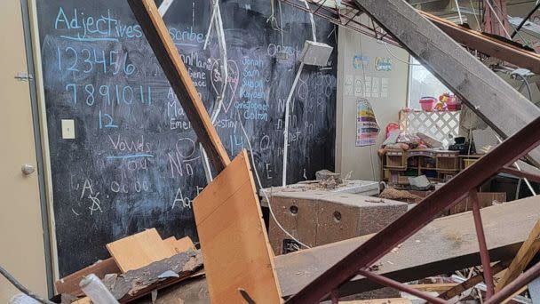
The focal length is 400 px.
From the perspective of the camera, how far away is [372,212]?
2.11 m

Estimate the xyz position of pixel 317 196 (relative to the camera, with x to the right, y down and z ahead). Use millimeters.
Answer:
(299, 277, 2496)

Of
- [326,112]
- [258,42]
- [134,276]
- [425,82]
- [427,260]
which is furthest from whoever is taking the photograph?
[425,82]

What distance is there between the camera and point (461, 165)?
4.98 m

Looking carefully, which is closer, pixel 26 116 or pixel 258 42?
pixel 26 116

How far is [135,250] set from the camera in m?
2.13

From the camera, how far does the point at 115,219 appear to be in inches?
113

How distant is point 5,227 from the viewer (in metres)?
2.27

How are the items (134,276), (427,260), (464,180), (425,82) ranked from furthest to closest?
(425,82) > (134,276) > (427,260) > (464,180)

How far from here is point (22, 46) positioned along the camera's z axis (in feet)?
7.56

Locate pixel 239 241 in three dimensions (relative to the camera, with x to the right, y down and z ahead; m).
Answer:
(-0.09, 0.27, 1.21)

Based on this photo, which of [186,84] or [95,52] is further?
[95,52]

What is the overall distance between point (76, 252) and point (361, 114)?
11.7 feet

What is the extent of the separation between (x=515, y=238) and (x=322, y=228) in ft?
3.57

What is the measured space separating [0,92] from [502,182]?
4.82 metres

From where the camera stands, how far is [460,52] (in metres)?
1.33

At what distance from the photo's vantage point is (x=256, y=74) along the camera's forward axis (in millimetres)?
3805

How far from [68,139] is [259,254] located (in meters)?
1.99

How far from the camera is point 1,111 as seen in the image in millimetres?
2221

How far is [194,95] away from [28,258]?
173 centimetres

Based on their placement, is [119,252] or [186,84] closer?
[186,84]

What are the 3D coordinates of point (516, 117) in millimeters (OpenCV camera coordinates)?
(749, -104, 1205)

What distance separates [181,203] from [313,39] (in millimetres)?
2337
